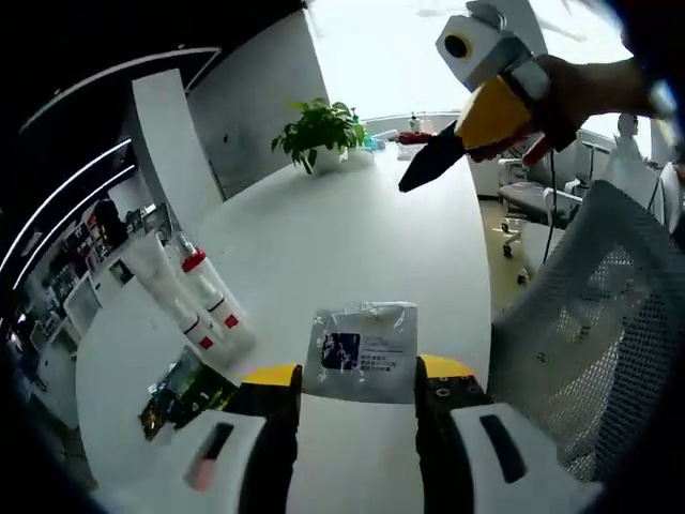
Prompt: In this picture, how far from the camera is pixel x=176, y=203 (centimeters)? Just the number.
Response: 209.2

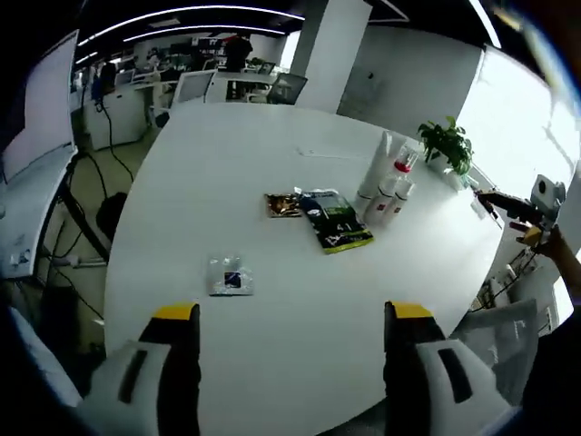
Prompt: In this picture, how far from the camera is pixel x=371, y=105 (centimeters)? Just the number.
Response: 272.9

